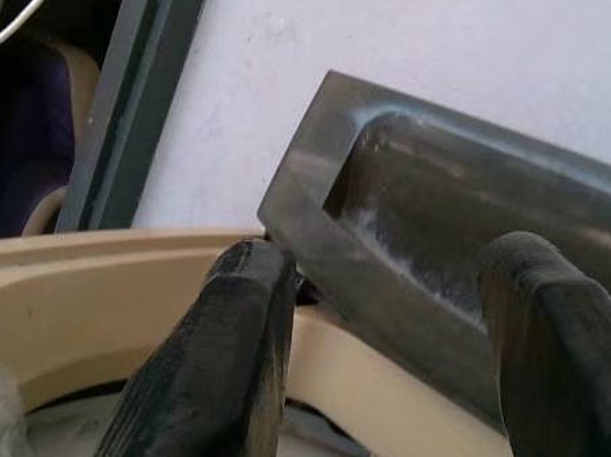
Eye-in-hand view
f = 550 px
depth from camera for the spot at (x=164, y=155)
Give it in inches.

About 30.1 in.

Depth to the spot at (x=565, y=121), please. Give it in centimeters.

About 46.9 cm.

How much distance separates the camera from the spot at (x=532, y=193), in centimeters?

34.5 cm from the camera.

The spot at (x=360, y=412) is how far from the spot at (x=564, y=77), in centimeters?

~33.4 cm

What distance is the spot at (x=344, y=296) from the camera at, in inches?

I'd estimate 15.8 in.

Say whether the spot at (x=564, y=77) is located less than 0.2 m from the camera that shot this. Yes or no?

no

